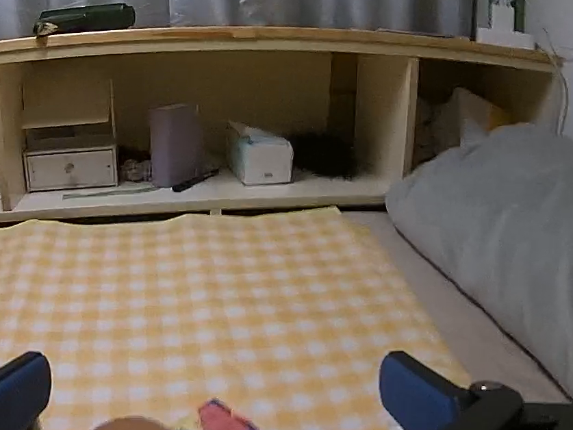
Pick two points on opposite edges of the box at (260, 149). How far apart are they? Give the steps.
Physical span ≈ 9.8 cm
Edge pixels: (260, 129), (260, 184)
Span in pixels = 184 − 129 = 55 px
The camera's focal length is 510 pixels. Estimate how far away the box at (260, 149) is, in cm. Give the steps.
Distance from the camera = focal length × physical span ÷ span in pixels = 510 × 9.8 ÷ 55 = 90.9 cm
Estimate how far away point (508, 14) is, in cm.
80.1
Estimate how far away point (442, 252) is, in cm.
65.9
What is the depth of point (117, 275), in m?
0.674
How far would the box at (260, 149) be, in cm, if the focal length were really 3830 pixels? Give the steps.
Distance from the camera = focal length × physical span ÷ span in pixels = 3830 × 9.8 ÷ 55 = 682.4 cm
